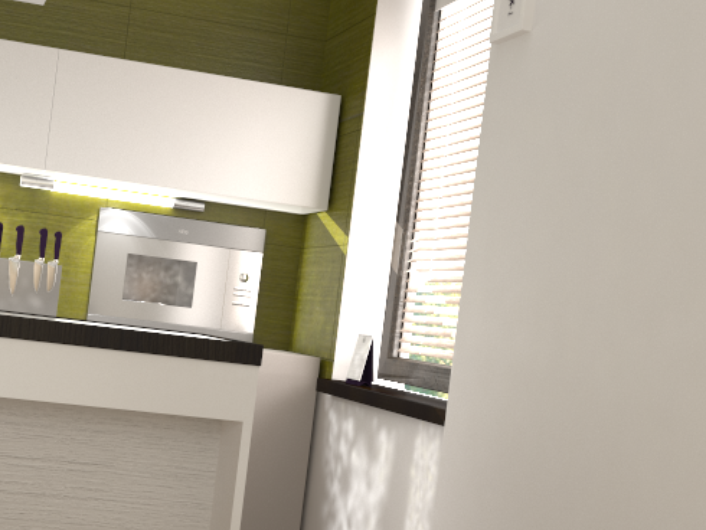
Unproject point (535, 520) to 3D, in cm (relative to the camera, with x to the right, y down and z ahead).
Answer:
(40, 56, 283)

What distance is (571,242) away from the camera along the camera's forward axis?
9.36 ft

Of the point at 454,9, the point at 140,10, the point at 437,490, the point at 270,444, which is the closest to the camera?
the point at 437,490

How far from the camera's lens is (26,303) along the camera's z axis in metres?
4.59

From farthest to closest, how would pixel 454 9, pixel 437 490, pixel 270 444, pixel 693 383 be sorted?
pixel 454 9, pixel 270 444, pixel 437 490, pixel 693 383

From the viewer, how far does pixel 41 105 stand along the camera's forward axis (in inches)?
175

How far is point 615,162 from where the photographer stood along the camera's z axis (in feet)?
8.95

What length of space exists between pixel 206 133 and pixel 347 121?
20.6 inches

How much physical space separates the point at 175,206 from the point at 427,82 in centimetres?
108

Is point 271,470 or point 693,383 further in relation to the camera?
point 271,470

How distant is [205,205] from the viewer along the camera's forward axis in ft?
16.3

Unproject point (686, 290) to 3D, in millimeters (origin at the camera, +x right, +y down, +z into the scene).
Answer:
(608, 48, 2431)

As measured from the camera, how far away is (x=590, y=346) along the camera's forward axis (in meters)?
2.72

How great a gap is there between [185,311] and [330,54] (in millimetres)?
1159

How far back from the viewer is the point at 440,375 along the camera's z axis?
13.3ft

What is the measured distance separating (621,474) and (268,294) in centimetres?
267

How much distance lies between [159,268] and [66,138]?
682mm

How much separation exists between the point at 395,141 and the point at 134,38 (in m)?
1.10

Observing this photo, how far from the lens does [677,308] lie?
8.03ft

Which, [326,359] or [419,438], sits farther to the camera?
[326,359]

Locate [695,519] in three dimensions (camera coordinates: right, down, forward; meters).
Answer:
(0.60, 0.45, 2.31)

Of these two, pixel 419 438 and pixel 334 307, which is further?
pixel 334 307

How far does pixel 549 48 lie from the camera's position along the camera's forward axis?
10.1 ft
